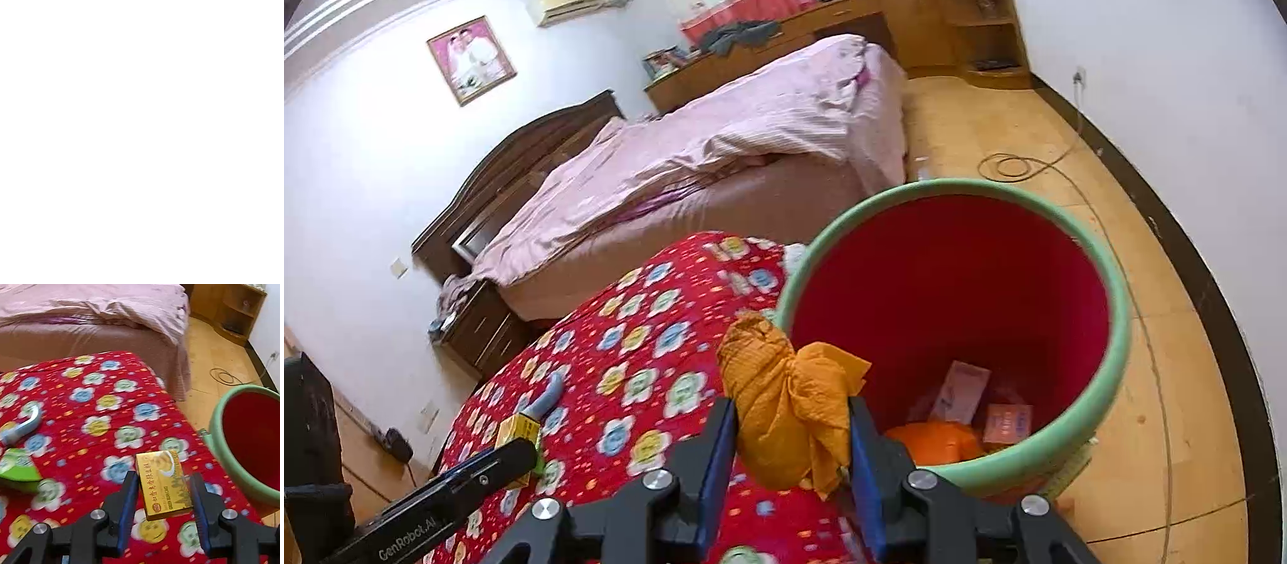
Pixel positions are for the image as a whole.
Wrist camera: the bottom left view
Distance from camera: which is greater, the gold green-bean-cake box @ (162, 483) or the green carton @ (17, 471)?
The green carton.
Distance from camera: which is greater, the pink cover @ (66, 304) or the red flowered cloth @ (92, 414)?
The pink cover.
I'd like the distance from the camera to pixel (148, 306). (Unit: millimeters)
759 mm.
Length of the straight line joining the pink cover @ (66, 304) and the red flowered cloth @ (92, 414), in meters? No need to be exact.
0.87 m.
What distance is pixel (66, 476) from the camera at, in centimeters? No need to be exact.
21 cm.
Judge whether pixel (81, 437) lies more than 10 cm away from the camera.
Yes.
